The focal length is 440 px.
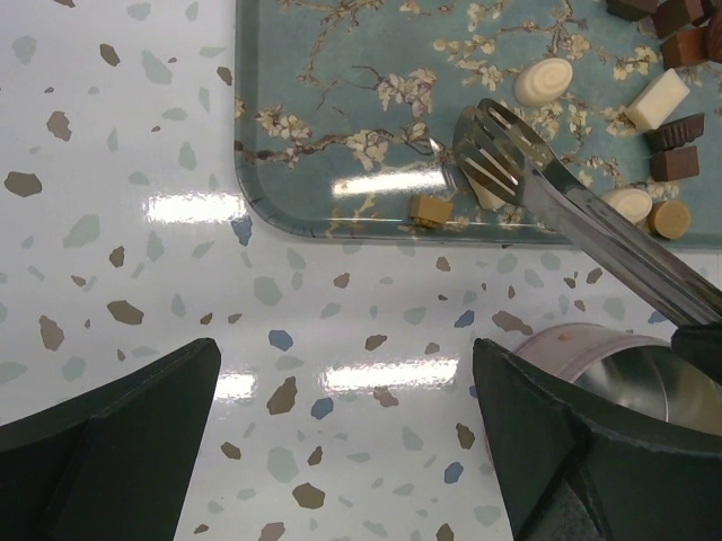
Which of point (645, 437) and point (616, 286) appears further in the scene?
point (616, 286)

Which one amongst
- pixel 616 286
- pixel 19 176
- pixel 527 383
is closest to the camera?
pixel 527 383

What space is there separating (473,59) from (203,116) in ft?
0.565

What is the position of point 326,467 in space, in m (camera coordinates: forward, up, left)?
(0.280, -0.124, 0.027)

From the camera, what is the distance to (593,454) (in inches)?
2.86

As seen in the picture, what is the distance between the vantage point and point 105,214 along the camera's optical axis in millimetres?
255

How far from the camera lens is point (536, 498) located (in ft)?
0.315

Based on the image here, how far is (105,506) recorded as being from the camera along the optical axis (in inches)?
3.24

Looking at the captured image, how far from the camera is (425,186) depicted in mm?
279

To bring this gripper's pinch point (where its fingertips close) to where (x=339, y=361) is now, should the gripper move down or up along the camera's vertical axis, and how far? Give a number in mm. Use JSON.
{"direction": "down", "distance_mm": 31}

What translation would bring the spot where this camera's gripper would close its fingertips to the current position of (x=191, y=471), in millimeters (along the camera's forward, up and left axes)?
(-25, -32, 42)

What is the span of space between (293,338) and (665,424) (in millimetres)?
221

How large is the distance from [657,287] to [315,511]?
23.7cm

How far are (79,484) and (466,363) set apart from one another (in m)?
0.248

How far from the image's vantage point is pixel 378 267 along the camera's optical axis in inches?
11.08

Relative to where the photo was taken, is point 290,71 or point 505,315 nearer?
point 290,71

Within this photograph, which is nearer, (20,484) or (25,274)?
(20,484)

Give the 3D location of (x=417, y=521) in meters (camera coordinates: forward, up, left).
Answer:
(0.291, -0.165, -0.033)

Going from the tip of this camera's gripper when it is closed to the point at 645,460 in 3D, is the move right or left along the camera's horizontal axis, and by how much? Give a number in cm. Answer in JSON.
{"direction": "right", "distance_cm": 4.6}

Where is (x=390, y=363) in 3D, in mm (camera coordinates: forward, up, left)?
(285, -58, -15)

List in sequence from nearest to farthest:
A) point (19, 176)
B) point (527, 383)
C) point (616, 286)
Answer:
point (527, 383), point (19, 176), point (616, 286)

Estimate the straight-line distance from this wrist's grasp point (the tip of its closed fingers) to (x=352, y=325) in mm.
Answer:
132

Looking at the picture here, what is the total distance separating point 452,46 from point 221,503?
32.2 centimetres

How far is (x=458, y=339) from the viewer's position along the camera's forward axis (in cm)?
29.1

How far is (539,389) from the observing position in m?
0.097

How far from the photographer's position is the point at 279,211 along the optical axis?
0.265 meters
